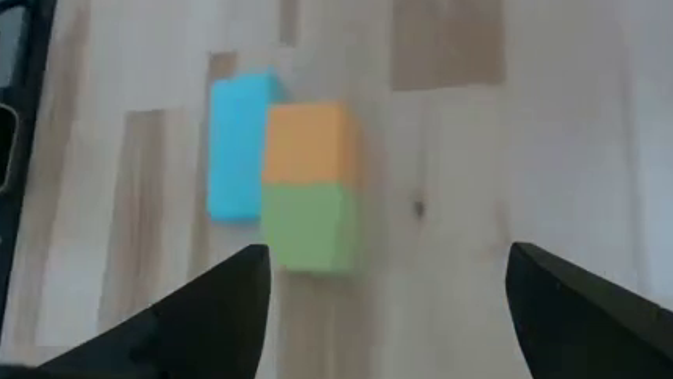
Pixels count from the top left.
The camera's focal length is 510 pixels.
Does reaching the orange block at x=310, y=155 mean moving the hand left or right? left
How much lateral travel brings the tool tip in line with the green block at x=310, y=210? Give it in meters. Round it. left by 0.02
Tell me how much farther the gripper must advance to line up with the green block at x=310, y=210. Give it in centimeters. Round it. 7
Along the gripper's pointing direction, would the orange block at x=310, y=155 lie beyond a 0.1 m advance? Nope
